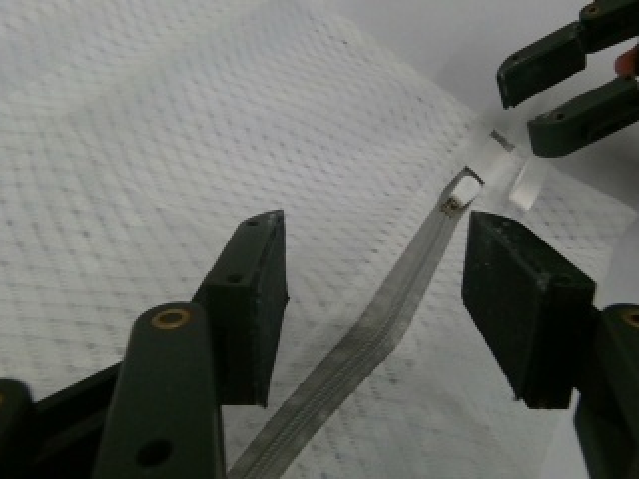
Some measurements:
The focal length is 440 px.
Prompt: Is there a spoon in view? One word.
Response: No

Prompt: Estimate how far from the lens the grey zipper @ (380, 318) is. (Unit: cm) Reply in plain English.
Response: The depth is 16.0 centimetres.

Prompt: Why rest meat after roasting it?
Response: Resting lets the juices settle back into the meat, so it stays moist when sliced.

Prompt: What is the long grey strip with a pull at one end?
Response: A zipper

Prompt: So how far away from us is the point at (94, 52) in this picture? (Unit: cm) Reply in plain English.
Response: Looks like 17.7 centimetres.

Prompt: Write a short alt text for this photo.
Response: Black robot grippers are positioned over a white textured fabric item with a grey zipper.

